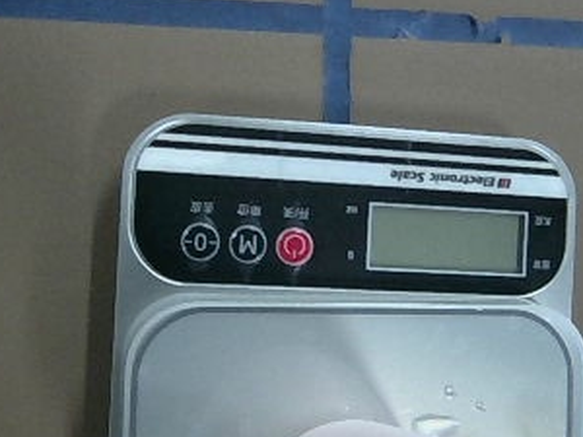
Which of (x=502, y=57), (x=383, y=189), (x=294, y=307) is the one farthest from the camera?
(x=502, y=57)

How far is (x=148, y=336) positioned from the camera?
25.9 cm

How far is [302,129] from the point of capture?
0.928 ft

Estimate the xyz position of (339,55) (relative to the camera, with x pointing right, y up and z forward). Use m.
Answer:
(0.016, 0.055, 0.306)

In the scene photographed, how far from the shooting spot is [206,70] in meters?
0.297

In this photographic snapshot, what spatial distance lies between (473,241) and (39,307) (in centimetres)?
14.0

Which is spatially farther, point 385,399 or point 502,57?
point 502,57

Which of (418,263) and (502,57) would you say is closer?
(418,263)

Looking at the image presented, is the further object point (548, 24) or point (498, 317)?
point (548, 24)

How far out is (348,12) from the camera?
0.306m

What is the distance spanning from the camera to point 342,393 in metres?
0.271

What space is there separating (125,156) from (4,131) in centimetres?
3.8

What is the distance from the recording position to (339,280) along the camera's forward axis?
0.285 metres

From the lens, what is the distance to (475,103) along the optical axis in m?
0.315

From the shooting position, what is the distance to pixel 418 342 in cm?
27.5

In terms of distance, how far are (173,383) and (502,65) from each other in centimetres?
15.8

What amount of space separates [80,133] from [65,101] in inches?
0.43

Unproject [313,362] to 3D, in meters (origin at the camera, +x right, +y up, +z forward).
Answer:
(0.007, -0.043, 0.269)

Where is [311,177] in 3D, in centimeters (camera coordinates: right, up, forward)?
(0.6, 1.3, 28.3)

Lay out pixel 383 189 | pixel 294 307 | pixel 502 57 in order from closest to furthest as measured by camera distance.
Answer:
1. pixel 294 307
2. pixel 383 189
3. pixel 502 57

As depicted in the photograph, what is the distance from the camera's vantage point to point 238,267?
27.9 centimetres

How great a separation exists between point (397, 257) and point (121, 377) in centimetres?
9.3

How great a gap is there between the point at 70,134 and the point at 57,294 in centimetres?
5.1
